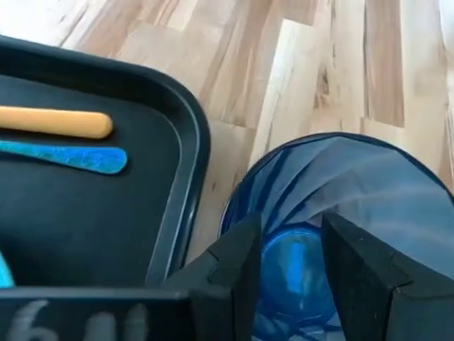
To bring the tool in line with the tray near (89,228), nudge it left.
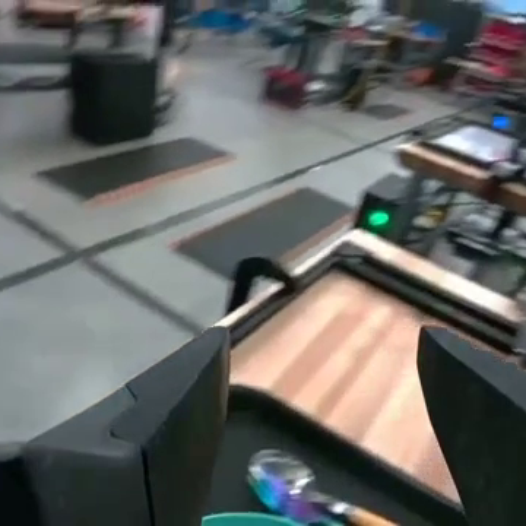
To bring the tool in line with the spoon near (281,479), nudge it left.
